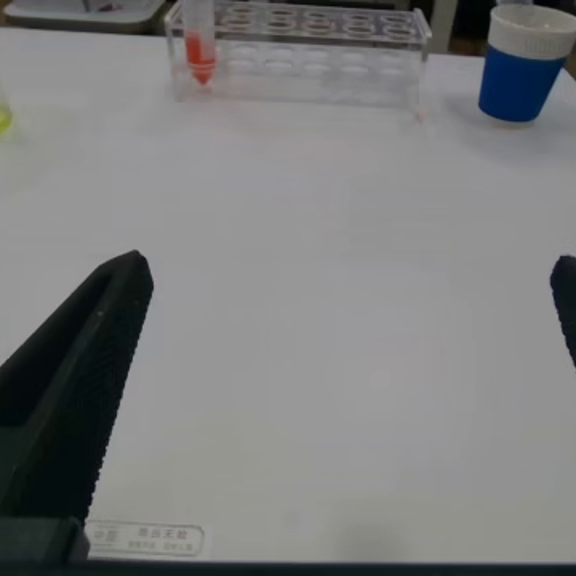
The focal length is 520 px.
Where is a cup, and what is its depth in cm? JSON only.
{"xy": [532, 37], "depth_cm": 43.4}
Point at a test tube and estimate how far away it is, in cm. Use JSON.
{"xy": [200, 55], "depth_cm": 48.3}
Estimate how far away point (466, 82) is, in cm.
57.5
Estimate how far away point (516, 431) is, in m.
0.259
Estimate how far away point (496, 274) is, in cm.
34.5
